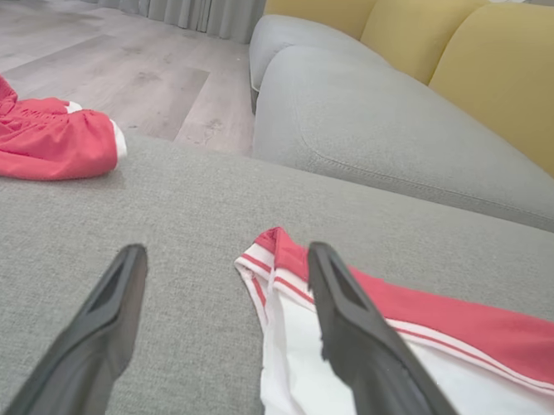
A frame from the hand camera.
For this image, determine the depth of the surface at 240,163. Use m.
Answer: I'd estimate 0.42 m.
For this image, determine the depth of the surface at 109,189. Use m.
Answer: I'd estimate 0.29 m.
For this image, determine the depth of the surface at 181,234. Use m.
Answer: I'd estimate 0.27 m.
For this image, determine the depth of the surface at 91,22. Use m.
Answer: I'd estimate 2.66 m.
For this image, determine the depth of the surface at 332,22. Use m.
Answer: I'd estimate 2.72 m.
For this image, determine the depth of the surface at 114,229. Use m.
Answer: I'd estimate 0.25 m.
